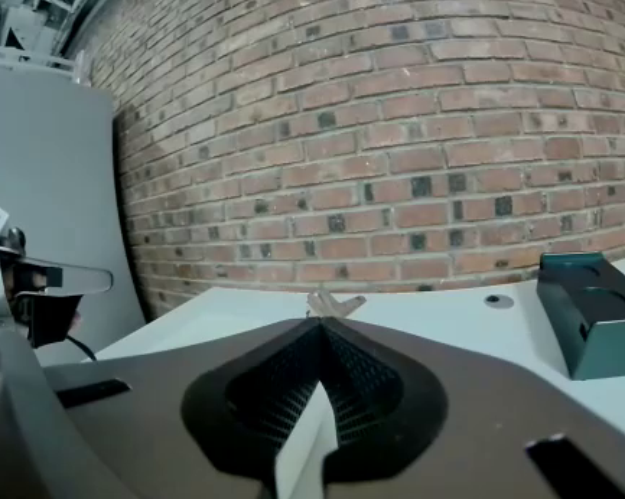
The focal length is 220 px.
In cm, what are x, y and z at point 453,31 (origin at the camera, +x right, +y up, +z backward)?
(31.2, 46.6, -27.3)

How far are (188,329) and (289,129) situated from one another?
1.686 ft

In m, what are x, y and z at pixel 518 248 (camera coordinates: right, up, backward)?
(0.459, -0.018, -0.376)

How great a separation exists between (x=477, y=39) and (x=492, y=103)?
0.517 feet

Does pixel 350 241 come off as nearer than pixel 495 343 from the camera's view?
No

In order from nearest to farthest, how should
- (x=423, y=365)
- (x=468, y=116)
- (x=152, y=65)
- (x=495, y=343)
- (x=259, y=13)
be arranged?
1. (x=423, y=365)
2. (x=495, y=343)
3. (x=468, y=116)
4. (x=259, y=13)
5. (x=152, y=65)

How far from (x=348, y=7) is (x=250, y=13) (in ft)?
0.951

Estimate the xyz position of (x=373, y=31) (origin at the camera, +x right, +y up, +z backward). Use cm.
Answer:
(13.3, 48.5, -32.9)

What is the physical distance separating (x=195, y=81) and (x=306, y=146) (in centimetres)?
43.6

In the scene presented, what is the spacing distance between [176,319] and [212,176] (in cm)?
38.7

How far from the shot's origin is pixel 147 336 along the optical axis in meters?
0.423

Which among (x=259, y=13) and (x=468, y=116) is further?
(x=259, y=13)

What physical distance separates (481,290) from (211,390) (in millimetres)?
518

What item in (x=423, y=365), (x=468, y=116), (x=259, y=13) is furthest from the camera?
(x=259, y=13)

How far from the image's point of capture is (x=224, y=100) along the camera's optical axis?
0.487m

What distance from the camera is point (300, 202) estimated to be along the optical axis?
504mm

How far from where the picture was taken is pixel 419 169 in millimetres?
401

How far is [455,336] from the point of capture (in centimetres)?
30.8

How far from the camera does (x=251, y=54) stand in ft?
1.394

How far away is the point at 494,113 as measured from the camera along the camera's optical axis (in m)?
0.312

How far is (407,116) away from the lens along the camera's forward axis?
374 millimetres

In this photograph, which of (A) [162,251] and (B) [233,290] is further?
(A) [162,251]

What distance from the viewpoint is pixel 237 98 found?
47.5 centimetres
